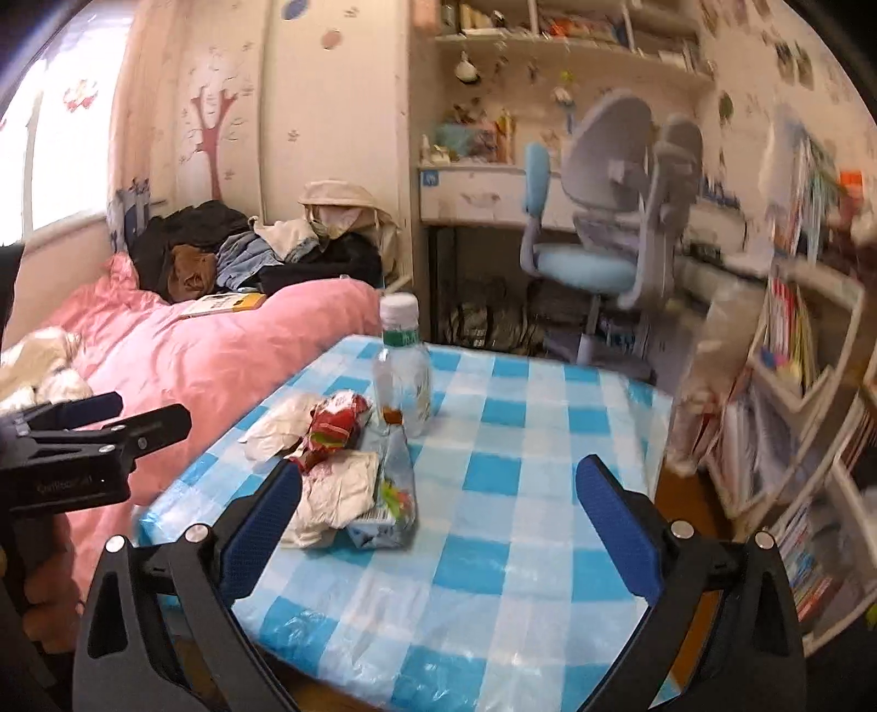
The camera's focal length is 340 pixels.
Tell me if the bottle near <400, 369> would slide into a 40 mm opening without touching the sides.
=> no
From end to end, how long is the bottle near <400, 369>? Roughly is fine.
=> 136 mm
